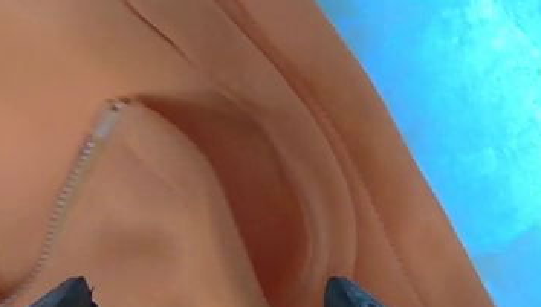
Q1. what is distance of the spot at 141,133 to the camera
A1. ~17.5 cm

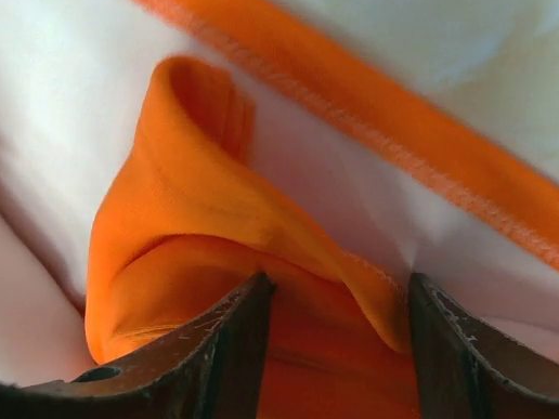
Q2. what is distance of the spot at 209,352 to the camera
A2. ~8.6 cm

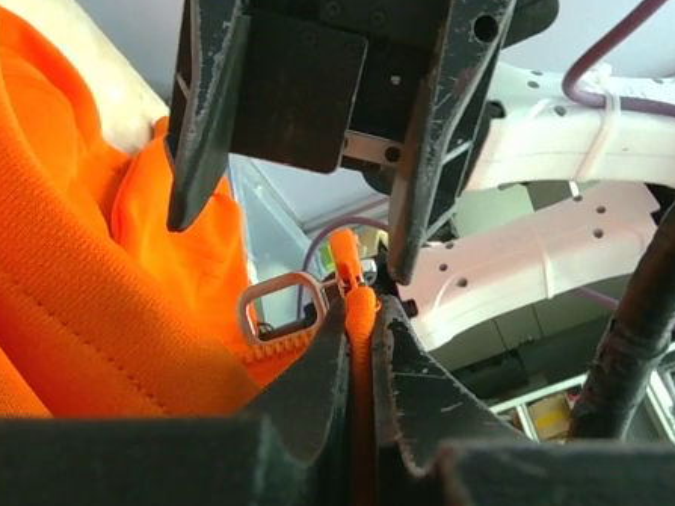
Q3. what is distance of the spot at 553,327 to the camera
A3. ~479.9 cm

